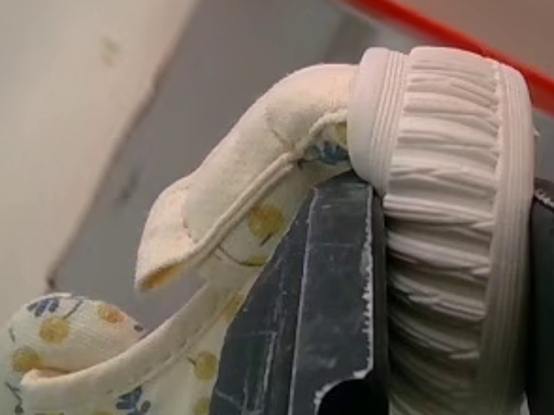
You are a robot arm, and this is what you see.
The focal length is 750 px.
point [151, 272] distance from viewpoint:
115 millimeters
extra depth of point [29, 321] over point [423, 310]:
71 millimeters
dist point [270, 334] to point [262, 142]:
41 millimeters
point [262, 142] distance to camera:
102 millimeters
